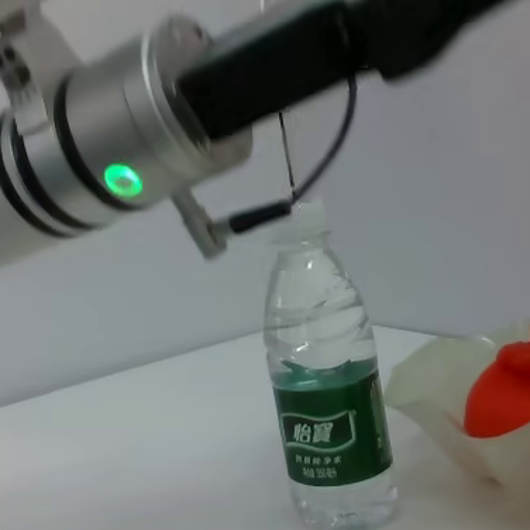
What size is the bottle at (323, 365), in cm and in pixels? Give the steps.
Physical span ≈ 15.6 cm
Edge pixels: (300, 239), (353, 529)
Apparent span = √((353 - 300)² + (529 - 239)²) = 295 px
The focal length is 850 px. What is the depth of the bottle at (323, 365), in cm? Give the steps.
Depth = focal length × physical span / apparent span = 850 × 15.6 / 295 = 44.9 cm
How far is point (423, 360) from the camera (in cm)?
56.2
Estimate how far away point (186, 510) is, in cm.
52.8
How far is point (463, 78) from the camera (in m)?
0.736
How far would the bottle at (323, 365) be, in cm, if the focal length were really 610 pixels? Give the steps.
Depth = focal length × physical span / apparent span = 610 × 15.6 / 295 = 32.3 cm
